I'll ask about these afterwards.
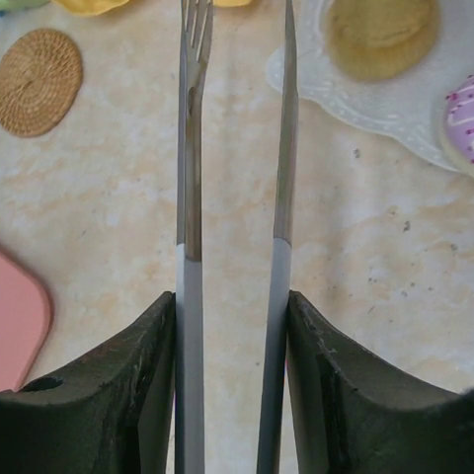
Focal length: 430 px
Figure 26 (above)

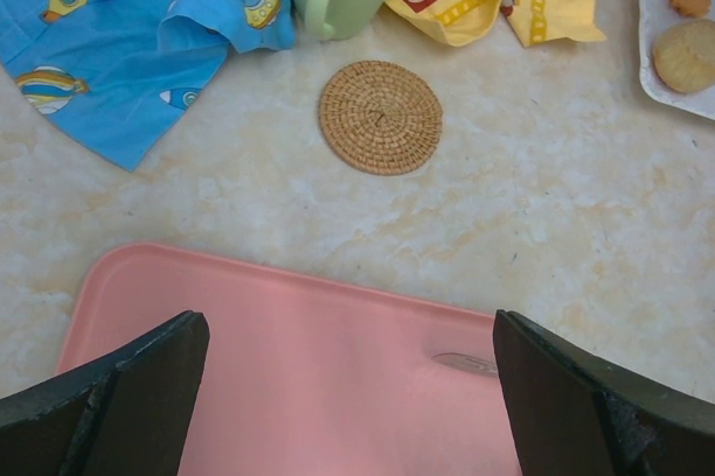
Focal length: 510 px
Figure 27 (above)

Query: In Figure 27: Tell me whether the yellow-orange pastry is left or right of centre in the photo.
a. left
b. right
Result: b. right
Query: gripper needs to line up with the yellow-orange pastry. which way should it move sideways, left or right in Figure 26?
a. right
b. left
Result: a. right
